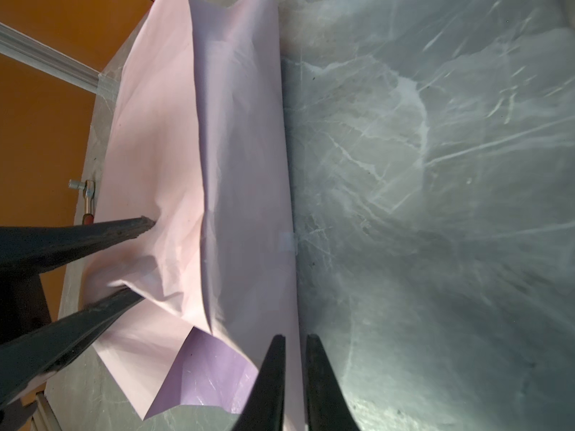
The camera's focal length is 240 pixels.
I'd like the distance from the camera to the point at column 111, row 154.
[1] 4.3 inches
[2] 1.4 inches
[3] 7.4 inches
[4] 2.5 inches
3
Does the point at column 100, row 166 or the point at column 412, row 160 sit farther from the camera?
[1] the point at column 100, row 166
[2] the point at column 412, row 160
1
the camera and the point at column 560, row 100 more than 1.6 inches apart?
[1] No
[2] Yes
2
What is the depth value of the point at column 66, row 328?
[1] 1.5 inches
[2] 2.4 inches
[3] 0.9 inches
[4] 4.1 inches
4
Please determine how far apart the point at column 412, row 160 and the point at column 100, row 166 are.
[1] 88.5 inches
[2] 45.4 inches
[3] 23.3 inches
3
